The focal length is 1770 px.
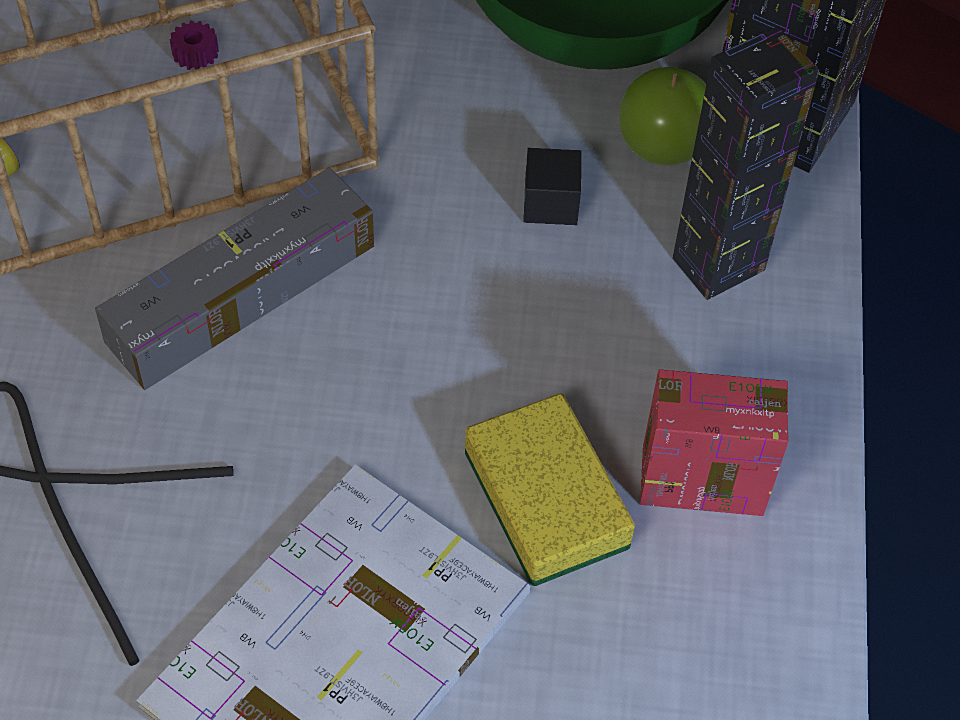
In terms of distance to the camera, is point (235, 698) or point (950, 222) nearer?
point (235, 698)

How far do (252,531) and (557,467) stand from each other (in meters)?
0.18

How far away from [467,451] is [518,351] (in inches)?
3.29

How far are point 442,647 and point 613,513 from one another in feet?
0.40

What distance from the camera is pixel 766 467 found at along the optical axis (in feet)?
3.22

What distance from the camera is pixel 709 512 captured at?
102.8cm

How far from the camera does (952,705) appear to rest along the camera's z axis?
173.2 cm

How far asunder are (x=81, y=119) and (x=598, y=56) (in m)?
0.35

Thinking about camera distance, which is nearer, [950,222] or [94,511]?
[94,511]

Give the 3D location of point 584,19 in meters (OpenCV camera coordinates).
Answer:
(0.073, -0.238, 1.235)

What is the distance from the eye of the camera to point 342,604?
98.0cm

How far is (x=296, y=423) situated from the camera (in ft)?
3.46

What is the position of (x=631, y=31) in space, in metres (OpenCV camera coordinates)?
(0.105, -0.228, 1.230)

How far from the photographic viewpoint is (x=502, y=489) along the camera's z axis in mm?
1001

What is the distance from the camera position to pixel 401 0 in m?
1.25

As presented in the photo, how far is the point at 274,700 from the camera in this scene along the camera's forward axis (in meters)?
0.95

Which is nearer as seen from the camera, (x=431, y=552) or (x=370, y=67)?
(x=431, y=552)
